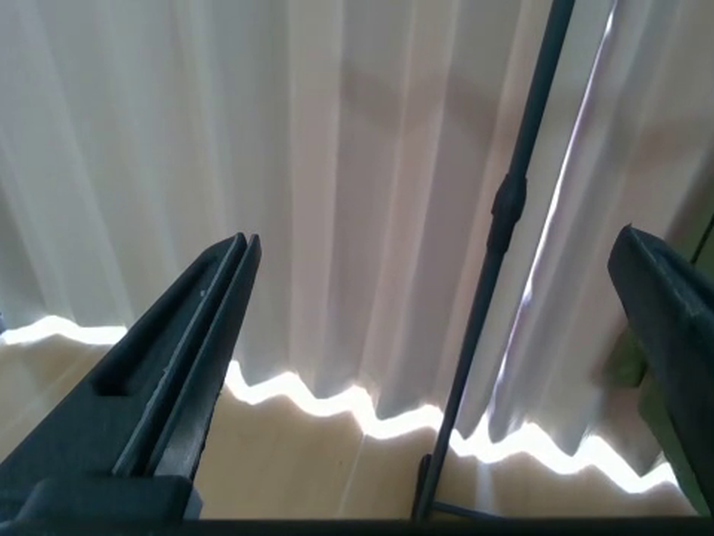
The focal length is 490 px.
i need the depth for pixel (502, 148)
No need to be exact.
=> 83 centimeters
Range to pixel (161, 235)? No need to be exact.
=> 116 centimeters
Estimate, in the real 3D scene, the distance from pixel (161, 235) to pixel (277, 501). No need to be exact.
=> 65 centimeters
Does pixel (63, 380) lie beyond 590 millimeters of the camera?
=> yep
